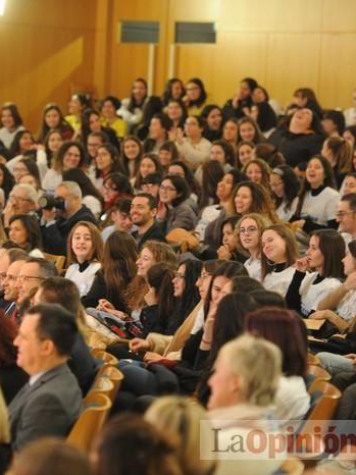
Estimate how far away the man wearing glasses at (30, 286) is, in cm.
926.7
